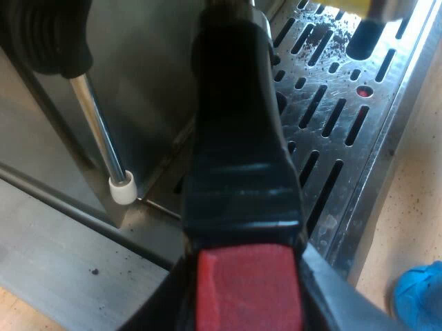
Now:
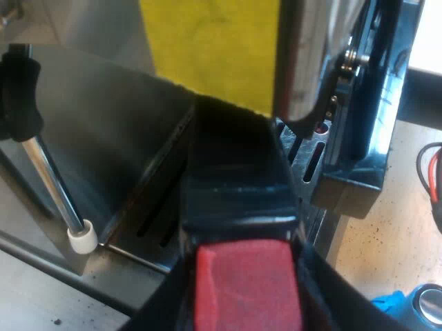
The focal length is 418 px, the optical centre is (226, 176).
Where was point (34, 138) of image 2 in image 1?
[83, 76]
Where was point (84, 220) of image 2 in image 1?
[126, 170]
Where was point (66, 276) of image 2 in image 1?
[104, 229]
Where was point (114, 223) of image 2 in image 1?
[152, 179]
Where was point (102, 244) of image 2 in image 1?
[140, 198]
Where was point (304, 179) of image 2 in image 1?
[347, 143]
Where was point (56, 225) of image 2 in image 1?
[98, 175]
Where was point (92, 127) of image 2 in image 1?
[136, 76]
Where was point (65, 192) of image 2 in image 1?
[109, 139]
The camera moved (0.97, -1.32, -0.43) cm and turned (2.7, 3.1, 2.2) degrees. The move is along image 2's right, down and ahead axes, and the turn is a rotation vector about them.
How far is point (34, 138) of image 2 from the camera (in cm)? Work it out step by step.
Same point in image 1: (83, 76)
Lens distortion: small
Corrected for the turn = (83, 76) rotated by (-2.7, -3.1, -2.2) degrees = (55, 101)
Parallax in y = 101 - 138 = -37 px
Pixels from centre = 101 - 176 = -75 px
Depth = (focal length * move down - pixels from centre * move ahead) / parallax = (418 * (-1.32) - (-75) * (-0.43)) / (-37) = (-551.76 - 32.25) / (-37) = -584.01 / (-37) = 15.8 cm
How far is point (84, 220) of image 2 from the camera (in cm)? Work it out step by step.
Same point in image 1: (126, 170)
Lens distortion: small
Corrected for the turn = (126, 170) rotated by (-2.7, -3.1, -2.2) degrees = (102, 194)
Parallax in y = 194 - 220 = -26 px
Pixels from centre = 194 - 176 = 18 px
Depth = (focal length * move down - pixels from centre * move ahead) / parallax = (418 * (-1.32) - 18 * (-0.43)) / (-26) = (-551.76 - (-7.74)) / (-26) = -544.02 / (-26) = 20.9 cm
